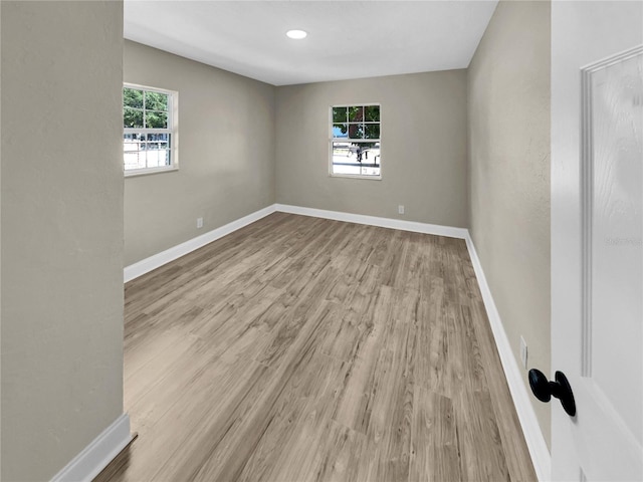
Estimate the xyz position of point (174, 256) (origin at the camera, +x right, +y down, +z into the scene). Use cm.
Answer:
(-183, 19, 425)

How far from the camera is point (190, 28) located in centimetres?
315

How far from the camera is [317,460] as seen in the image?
1510 mm

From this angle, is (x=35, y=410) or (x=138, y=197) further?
(x=138, y=197)

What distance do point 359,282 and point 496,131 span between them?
183 cm

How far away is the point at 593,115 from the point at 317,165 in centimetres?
579

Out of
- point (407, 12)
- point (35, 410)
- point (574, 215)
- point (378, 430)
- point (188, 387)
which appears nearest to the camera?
point (574, 215)

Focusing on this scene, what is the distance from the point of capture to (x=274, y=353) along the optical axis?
2.30 m

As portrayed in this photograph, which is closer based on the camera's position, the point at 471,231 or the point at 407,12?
the point at 407,12

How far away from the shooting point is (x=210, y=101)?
467cm

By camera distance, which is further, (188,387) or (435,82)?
(435,82)

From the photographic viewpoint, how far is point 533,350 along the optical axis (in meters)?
1.61

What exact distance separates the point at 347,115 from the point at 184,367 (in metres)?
4.92

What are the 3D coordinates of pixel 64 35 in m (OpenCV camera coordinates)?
(-0.88, -0.71, 1.18)

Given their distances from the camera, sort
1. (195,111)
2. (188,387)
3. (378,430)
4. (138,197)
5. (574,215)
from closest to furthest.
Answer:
1. (574,215)
2. (378,430)
3. (188,387)
4. (138,197)
5. (195,111)

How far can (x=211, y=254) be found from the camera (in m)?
4.40

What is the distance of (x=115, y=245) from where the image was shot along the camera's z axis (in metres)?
1.46

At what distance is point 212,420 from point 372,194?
4644mm

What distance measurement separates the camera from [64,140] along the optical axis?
3.97 ft

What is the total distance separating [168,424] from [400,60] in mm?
4471

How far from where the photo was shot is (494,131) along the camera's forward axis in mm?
2662

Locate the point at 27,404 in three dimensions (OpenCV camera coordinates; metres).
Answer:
(-0.99, 0.55, 1.16)

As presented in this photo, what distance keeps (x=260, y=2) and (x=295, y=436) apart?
2926 mm
